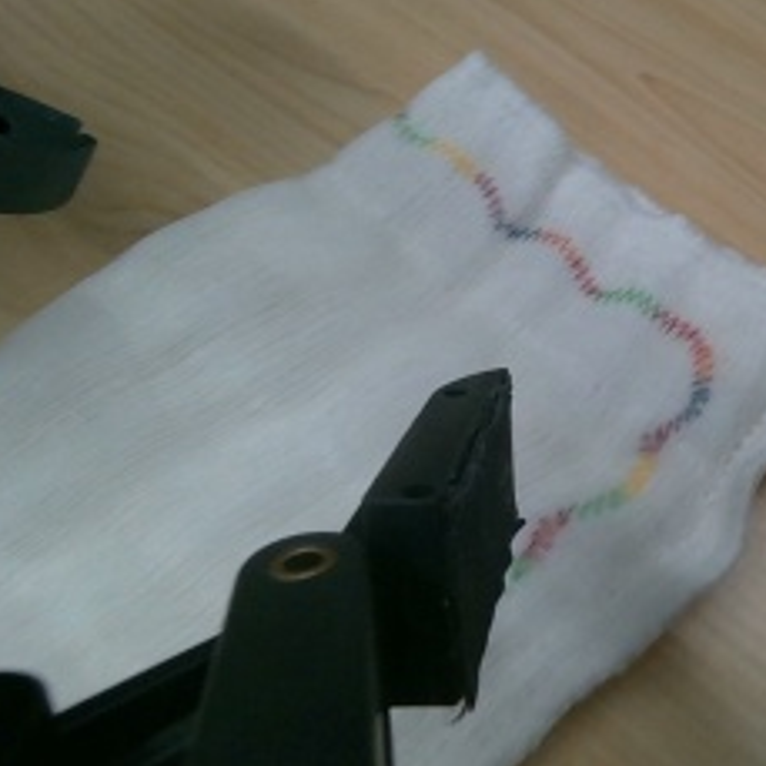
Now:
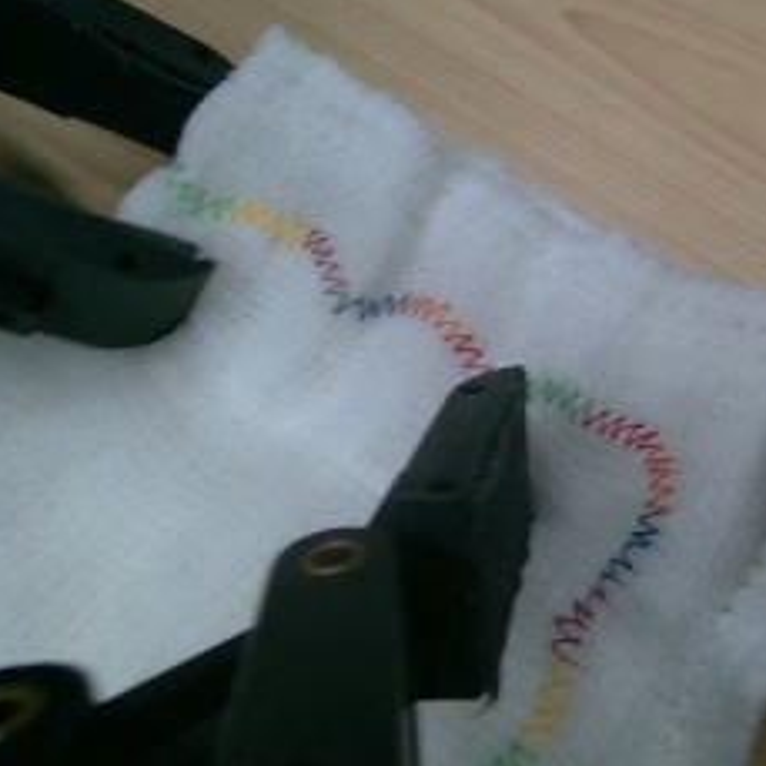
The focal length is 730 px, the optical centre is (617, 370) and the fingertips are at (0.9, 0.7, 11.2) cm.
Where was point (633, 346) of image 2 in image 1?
[687, 281]
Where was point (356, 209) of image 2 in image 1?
[514, 167]
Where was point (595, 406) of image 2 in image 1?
[662, 307]
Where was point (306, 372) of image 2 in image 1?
[477, 264]
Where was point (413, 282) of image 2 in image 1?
[544, 221]
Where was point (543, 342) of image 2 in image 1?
[627, 267]
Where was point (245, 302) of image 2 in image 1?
[432, 214]
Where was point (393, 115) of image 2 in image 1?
[541, 118]
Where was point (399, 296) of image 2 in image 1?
[534, 228]
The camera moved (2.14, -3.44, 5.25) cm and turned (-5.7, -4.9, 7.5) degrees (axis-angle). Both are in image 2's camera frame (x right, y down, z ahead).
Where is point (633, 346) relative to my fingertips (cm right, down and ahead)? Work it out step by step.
Same point in image 1: (687, 281)
Lens distortion: small
Without the rotation = (687, 281) rotated by (5.7, 4.9, -7.5) degrees = (735, 192)
Parallax in y = 192 - 346 = -154 px
Pixels from centre = 192 - 370 = -178 px
Depth = (focal length * move down - pixels from centre * move ahead) / parallax = (730 * (-3.44) - (-178) * 5.25) / (-154) = (-2511.2 - (-934.5)) / (-154) = -1576.7 / (-154) = 10.2 cm
Right of the camera = (x - centre x) * depth / focal length = (633 - 617) * 10.2 / 730 = 0.2 cm
Down from the camera = (y - centre y) * depth / focal length = (346 - 370) * 10.2 / 730 = -0.3 cm
Offset = (right, down, depth) - fingertips = (0.2, -0.3, 10.2) - (0.9, 0.7, 11.2) = (-0.7, -1.0, -1.0) cm
Between the fingers? maybe
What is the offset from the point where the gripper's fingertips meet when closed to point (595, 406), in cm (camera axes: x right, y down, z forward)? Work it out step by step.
Same point in image 1: (662, 307)
Lens distortion: small
Without the rotation = (662, 307) rotated by (5.7, 4.9, -7.5) degrees = (712, 223)
Parallax in y = 223 - 406 = -183 px
Pixels from centre = 223 - 370 = -147 px
Depth = (focal length * move down - pixels from centre * move ahead) / parallax = (730 * (-3.44) - (-147) * 5.25) / (-183) = (-2511.2 - (-771.75)) / (-183) = -1739.45 / (-183) = 9.5 cm
Right of the camera = (x - centre x) * depth / focal length = (595 - 617) * 9.5 / 730 = -0.3 cm
Down from the camera = (y - centre y) * depth / focal length = (406 - 370) * 9.5 / 730 = 0.5 cm
Offset = (right, down, depth) - fingertips = (-0.3, 0.5, 9.5) - (0.9, 0.7, 11.2) = (-1.2, -0.2, -1.7) cm
Between the fingers? yes
